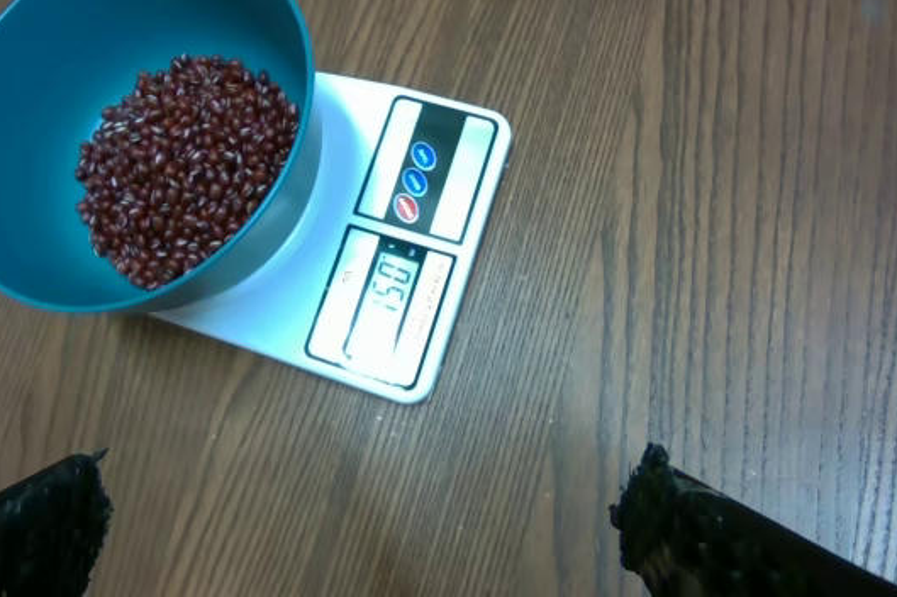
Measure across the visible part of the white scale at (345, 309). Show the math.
Actual size ≈ 15.0 cm
Opposite edges: (291, 364), (383, 86)
Apparent size = sqrt((383 - 291)^2 + (364 - 86)^2) = 293 px
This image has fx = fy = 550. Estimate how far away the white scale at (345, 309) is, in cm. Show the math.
Distance from the camera = focal length * actual size / apparent size = 550 * 15.0 / 293 = 28.2 cm
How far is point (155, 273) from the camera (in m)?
0.255
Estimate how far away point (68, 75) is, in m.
0.271
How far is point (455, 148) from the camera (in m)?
0.276
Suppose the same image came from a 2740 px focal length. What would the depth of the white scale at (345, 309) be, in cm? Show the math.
Distance from the camera = focal length * actual size / apparent size = 2740 * 15.0 / 293 = 140.3 cm
